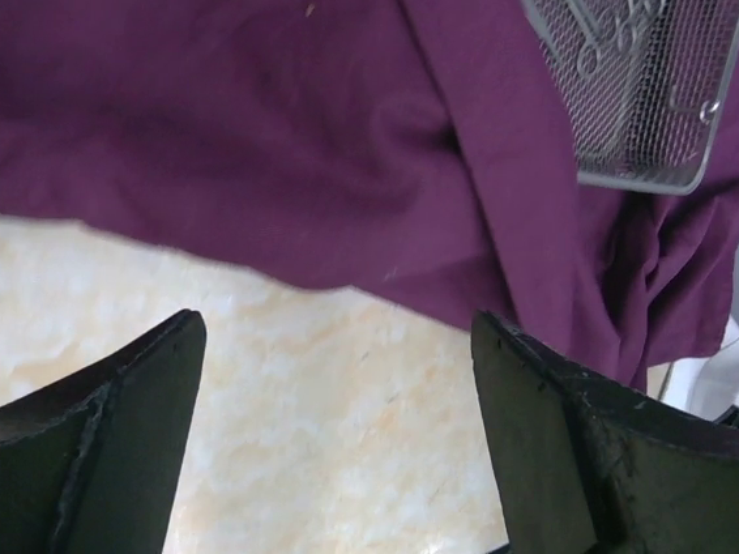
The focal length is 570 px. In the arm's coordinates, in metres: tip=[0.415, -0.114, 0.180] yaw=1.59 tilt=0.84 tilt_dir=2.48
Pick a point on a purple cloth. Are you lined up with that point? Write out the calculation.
Purple cloth: at (261, 96)
Spot straight below the gripper: (161, 221)
Error right in the image ≈ 0.038 m
Error up in the image ≈ 0.056 m
Image right, in the arm's axes = (cos(yaw), sin(yaw)) = (cos(1.59), sin(1.59)) = (-0.019, 1.000)
Image up, in the arm's axes = (-sin(yaw), cos(yaw)) = (-1.000, -0.019)
Move = error right × image right + error up × image up = 0.038 × (-0.019, 1.000) + 0.056 × (-1.000, -0.019) = (-0.057, 0.037) m
Goal = tip + move = (0.415, -0.114) + (-0.057, 0.037) = (0.358, -0.077) m
Length of the move = √((-0.057)² + 0.037²) = 0.068 m
Lined up (within 0.02 m)? 0.068 ≥ 0.02, so no
